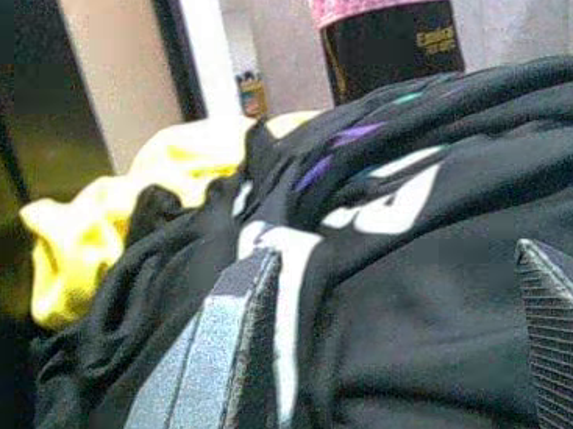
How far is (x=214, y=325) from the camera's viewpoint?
8.9 centimetres

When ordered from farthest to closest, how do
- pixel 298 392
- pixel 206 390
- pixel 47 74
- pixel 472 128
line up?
pixel 47 74, pixel 472 128, pixel 298 392, pixel 206 390

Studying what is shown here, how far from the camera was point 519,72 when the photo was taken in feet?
0.657

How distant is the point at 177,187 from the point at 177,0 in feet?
2.571

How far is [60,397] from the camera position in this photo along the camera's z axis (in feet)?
1.023

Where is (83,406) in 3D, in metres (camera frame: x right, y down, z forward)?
(-0.064, 0.061, 0.207)

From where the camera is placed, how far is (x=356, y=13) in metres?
1.280

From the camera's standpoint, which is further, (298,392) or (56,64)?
(56,64)

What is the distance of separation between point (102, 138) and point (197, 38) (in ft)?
2.314

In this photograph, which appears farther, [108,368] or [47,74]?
[47,74]

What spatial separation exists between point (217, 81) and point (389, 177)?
3.383 feet

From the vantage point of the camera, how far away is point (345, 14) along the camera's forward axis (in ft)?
4.217

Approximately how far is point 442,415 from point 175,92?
1011 millimetres

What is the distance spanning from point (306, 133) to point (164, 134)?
15.6 cm

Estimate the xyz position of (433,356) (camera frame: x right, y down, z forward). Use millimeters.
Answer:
(34, 33, 148)

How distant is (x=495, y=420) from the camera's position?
0.137 m

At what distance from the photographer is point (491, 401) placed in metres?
0.137

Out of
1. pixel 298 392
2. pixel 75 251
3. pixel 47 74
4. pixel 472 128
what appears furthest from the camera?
pixel 47 74

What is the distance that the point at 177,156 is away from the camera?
40.9 cm

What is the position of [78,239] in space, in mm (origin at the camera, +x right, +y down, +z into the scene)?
(-106, 13, 332)

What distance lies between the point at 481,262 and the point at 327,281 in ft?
0.154

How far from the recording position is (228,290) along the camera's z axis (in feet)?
0.322

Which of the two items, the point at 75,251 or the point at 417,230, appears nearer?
the point at 417,230
